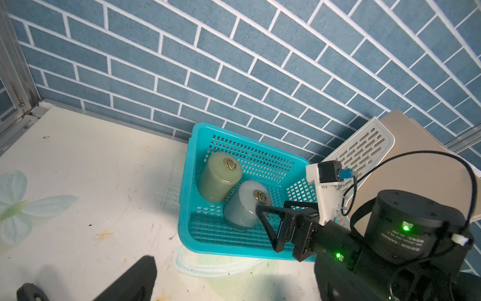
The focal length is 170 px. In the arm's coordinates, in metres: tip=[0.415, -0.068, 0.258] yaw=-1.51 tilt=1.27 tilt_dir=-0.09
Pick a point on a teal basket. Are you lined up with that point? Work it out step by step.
Teal basket: pixel (271, 166)
Spot straight below the gripper: below the image
Gap right in the image: about 0.209 m
Gap up in the image: about 0.300 m
Image right, in the arm's axes = (cos(yaw), sin(yaw)) = (cos(-1.51), sin(-1.51)) = (0.061, -0.998)
Image up, in the arm's axes = (-sin(yaw), cos(yaw)) = (0.998, 0.061)
Move = gap right * image right + gap up * image up = 0.209 * (0.061, -0.998) + 0.300 * (0.998, 0.061) = (0.312, -0.190) m
New position = tip + move = (0.415, -0.068) + (0.312, -0.190) = (0.727, -0.258) m
Distance to move = sqrt(0.312^2 + (-0.190)^2) = 0.365 m
Lined up (within 0.02 m)? 0.365 >= 0.02, so no
